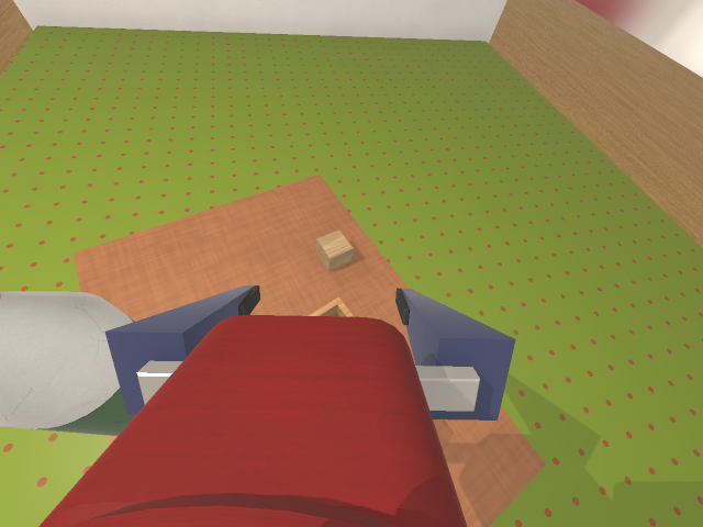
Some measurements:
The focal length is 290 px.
If I want the jaws centered on the bottle vertically in the wrist view, how far up or down do I go?
A. 2.4 cm up
B. 2.4 cm down
Answer:
B
Robot, how far forward along the tool axis is the cube from your fingertips?
A. 18.6 cm
B. 6.4 cm
C. 10.9 cm
D. 31.6 cm
Answer:
A
I need to know whether the point at (275, 203) is less than 50 cm from the hand's fingertips.
A. No
B. Yes
Answer:
B
Is the point at (468, 210) at a distance of less than 70 cm from the tips of the gripper fingers?
A. Yes
B. No
Answer:
A
